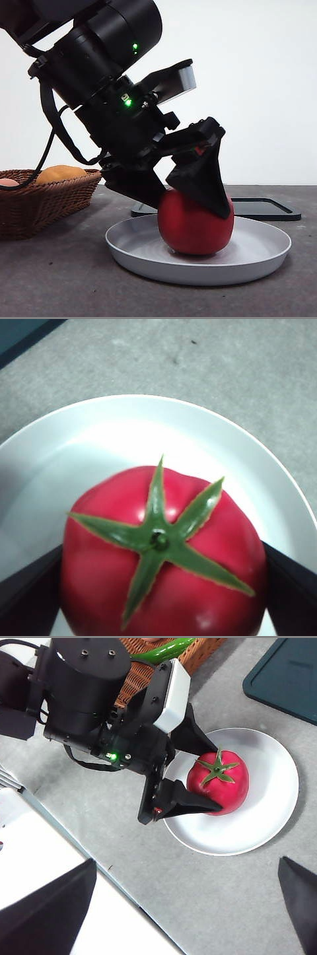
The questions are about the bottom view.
Q1. What is the remaining forward travel for the fingers to reach the white-and-grey box at (30, 862), in millimeters?
A1. 296 mm.

Q2. Going by the picture from the wrist, should the gripper shift up or shift down to point at the top barrel at (86, 671)?
A2. Up.

Q3. How far is it, along the gripper's heading, from the fingertips to the top barrel at (86, 671), in millimeters?
A3. 123 mm.

